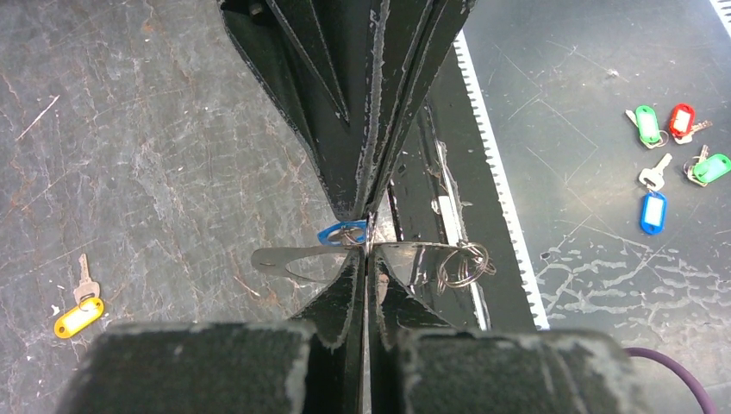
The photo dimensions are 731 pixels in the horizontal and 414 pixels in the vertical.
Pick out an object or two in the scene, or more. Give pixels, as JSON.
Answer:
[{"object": "keyring", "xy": [284, 258]}]

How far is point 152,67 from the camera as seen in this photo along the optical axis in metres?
0.45

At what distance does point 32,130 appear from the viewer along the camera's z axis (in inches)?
16.81

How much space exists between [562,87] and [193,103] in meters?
0.44

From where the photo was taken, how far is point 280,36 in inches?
4.59

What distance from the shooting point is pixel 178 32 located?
47.1 cm

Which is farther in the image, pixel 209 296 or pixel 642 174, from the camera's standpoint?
pixel 642 174

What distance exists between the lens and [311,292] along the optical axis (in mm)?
373

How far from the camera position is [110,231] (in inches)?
15.41

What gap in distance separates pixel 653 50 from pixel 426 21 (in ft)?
1.73

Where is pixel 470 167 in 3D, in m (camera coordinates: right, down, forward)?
(0.110, -0.045, 0.414)

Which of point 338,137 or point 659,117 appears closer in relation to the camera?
point 338,137

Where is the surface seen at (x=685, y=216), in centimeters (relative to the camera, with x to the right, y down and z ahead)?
(33.9, 0.8, 39.7)

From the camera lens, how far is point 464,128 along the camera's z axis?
0.43 m

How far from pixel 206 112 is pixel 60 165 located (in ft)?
0.56

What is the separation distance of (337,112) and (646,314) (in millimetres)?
404

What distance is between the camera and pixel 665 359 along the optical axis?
0.868 ft
